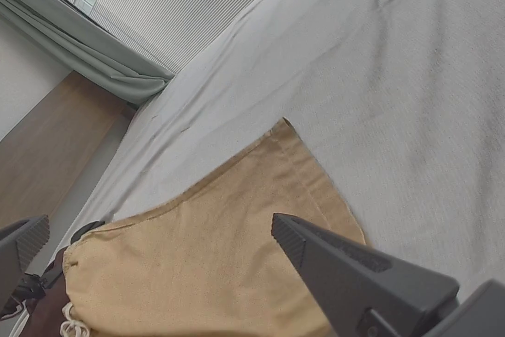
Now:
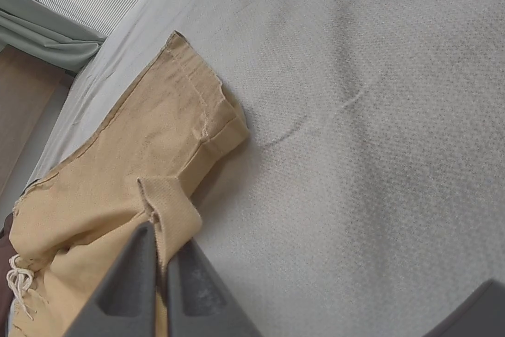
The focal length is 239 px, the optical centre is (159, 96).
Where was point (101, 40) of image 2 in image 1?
[167, 77]
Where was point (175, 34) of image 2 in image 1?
[284, 122]
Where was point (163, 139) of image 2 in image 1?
[283, 262]
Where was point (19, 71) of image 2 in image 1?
[82, 98]
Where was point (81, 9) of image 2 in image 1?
[149, 43]
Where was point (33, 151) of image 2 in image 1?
[87, 179]
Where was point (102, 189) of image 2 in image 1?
[197, 285]
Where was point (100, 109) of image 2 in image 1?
[176, 168]
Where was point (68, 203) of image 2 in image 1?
[147, 281]
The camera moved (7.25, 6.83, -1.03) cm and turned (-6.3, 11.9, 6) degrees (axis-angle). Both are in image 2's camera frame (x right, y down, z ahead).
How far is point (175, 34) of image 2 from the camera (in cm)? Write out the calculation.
Match in image 1: (284, 122)
Lens distortion: too large to triangulate
Estimated depth: about 30.4 cm
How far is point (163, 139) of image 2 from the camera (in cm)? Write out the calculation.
Match in image 1: (283, 262)
Lens distortion: too large to triangulate
Estimated depth: about 19.3 cm
